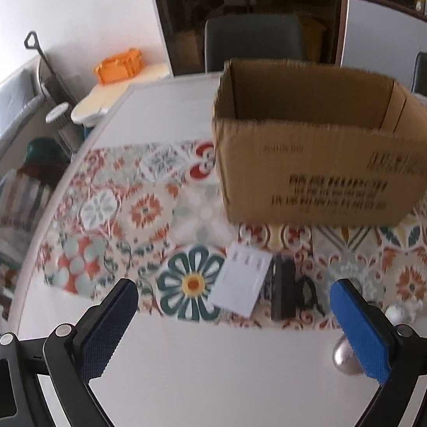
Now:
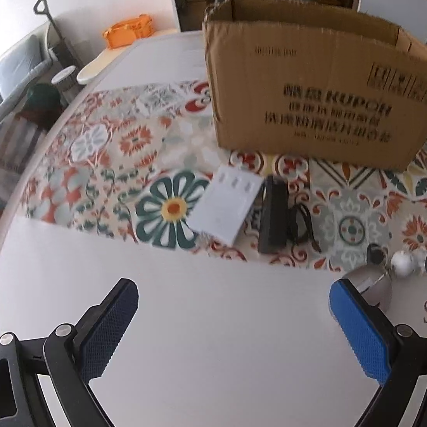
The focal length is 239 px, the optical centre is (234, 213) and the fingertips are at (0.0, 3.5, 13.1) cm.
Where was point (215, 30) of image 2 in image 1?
[225, 129]
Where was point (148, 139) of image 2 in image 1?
[158, 210]
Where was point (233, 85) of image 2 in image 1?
[242, 177]
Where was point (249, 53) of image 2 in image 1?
[258, 151]
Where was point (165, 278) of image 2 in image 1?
[192, 346]
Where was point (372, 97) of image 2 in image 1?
[370, 178]
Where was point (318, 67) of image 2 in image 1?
[322, 159]
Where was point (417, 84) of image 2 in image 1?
[412, 161]
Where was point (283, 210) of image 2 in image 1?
[292, 284]
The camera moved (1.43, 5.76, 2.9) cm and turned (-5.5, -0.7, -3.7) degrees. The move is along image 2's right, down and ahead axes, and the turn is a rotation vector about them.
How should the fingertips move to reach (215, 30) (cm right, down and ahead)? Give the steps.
Match in image 1: (225, 129)
Lens distortion: too large to triangulate
Depth by eye ≈ 14.3 cm
Right of the camera ≈ -1.4 cm
Down from the camera ≈ -14.1 cm
Offset = (right, down, depth) − fingertips = (-1.4, -14.1, 14.3) − (0.0, 3.5, 13.1) = (-1.4, -17.6, 1.2) cm
Would closing now pinch that exact spot? no
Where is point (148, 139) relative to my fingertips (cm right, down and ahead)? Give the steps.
Match in image 1: (158, 210)
Lens distortion: too large to triangulate
Depth by eye ≈ 29.6 cm
Right of the camera ≈ -11.6 cm
Down from the camera ≈ -10.0 cm
Offset = (right, down, depth) − fingertips = (-11.6, -10.0, 29.6) − (0.0, 3.5, 13.1) = (-11.6, -13.5, 16.5) cm
Would closing now pinch that exact spot? no
